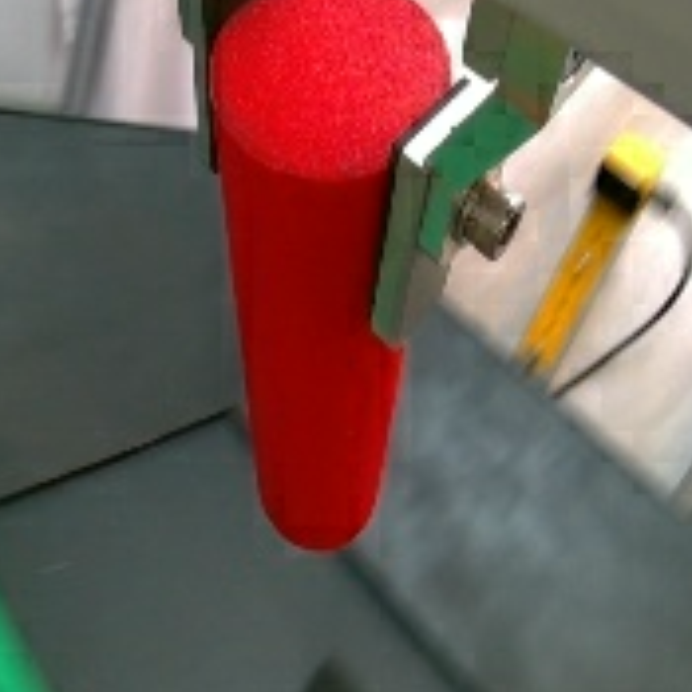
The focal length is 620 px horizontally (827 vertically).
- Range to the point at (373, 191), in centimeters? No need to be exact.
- roughly 12 cm
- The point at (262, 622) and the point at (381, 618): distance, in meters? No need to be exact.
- roughly 0.11 m
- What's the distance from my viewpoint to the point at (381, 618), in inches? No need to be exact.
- roughly 21 in
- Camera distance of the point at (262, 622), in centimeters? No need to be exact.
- roughly 46 cm
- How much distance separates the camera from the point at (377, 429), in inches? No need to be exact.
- roughly 7 in
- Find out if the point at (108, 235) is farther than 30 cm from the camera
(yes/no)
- yes
